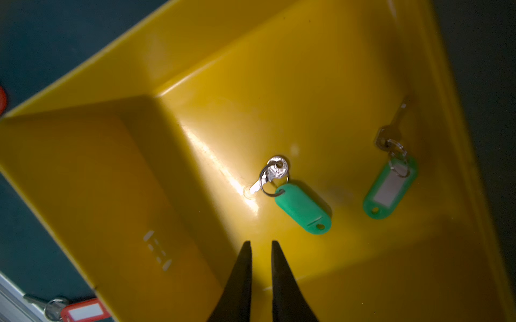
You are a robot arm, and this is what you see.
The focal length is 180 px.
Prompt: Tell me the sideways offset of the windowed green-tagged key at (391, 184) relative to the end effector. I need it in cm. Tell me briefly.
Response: 9.2 cm to the right, more or less.

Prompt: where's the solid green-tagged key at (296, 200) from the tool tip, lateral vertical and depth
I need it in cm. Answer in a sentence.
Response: 2.7 cm to the right, 0.3 cm up and 4.1 cm forward to get there.

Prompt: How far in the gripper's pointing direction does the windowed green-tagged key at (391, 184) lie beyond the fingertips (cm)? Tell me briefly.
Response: 4.2 cm or so.

